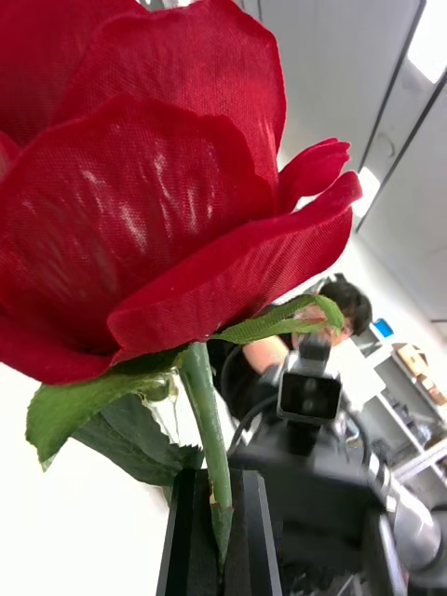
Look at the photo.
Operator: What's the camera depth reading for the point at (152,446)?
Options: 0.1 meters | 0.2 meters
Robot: 0.1 meters
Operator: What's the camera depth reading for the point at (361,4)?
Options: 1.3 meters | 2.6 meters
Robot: 2.6 meters
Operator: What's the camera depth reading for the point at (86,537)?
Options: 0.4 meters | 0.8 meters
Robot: 0.4 meters
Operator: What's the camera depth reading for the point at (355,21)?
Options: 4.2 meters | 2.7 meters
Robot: 2.7 meters
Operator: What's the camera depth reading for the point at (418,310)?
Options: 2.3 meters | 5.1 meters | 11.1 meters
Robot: 5.1 meters
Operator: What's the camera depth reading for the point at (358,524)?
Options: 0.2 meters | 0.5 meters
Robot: 0.2 meters
